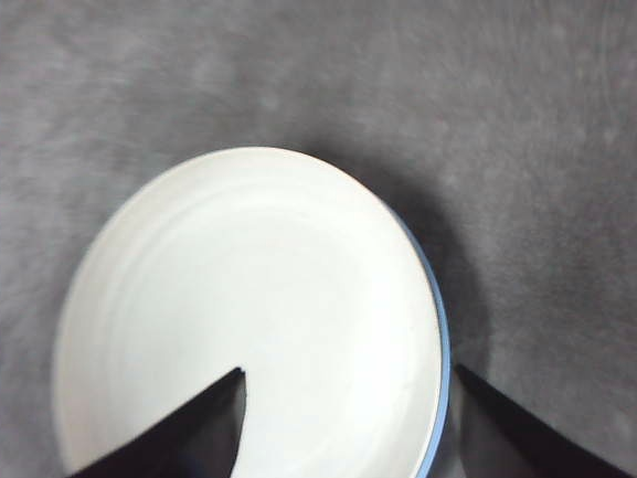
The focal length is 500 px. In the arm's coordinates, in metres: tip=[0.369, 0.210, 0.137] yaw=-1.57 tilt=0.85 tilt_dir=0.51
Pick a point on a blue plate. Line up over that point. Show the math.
Blue plate: pixel (438, 332)
Going straight down, the gripper lands at: (466, 409)
Gap right in the picture ≈ -0.001 m
Gap up in the picture ≈ 0.027 m
Picture right, in the arm's axes = (cos(yaw), sin(yaw)) = (cos(-1.57), sin(-1.57)) = (0.001, -1.000)
Picture up, in the arm's axes = (-sin(yaw), cos(yaw)) = (1.000, 0.001)
Move = gap right · picture right + gap up · picture up = -0.001 · (0.001, -1.000) + 0.027 · (1.000, 0.001) = (0.027, 0.001) m
Goal = tip + move = (0.369, 0.210) + (0.027, 0.001) = (0.396, 0.211) m
Length of the move = √(0.027² + 0.001²) = 0.027 m
Lined up before the move (within 0.02 m)? 0.027 ≥ 0.02, so no
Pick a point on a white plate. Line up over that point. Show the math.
White plate: pixel (261, 320)
Going straight down, the gripper lands at: (466, 409)
Gap right in the picture ≈ -0.100 m
Gap up in the picture ≈ 0.045 m
Picture right, in the arm's axes = (cos(yaw), sin(yaw)) = (cos(-1.57), sin(-1.57)) = (0.001, -1.000)
Picture up, in the arm's axes = (-sin(yaw), cos(yaw)) = (1.000, 0.001)
Move = gap right · picture right + gap up · picture up = -0.100 · (0.001, -1.000) + 0.045 · (1.000, 0.001) = (0.045, 0.100) m
Goal = tip + move = (0.369, 0.210) + (0.045, 0.100) = (0.414, 0.310) m
Length of the move = √(0.045² + 0.100²) = 0.110 m
Lined up before the move (within 0.02 m)? 0.110 ≥ 0.02, so no
